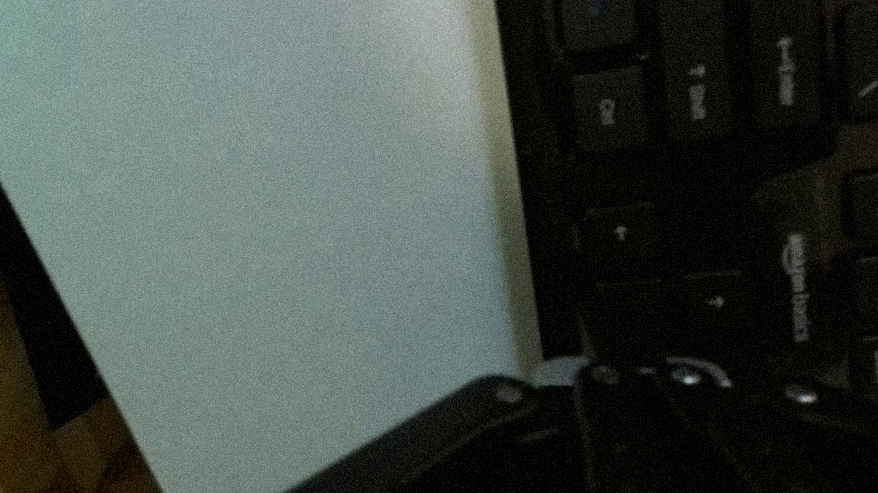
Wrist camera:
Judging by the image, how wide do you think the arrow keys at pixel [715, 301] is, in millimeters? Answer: 14 mm.
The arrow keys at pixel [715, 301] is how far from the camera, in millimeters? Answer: 168 mm.
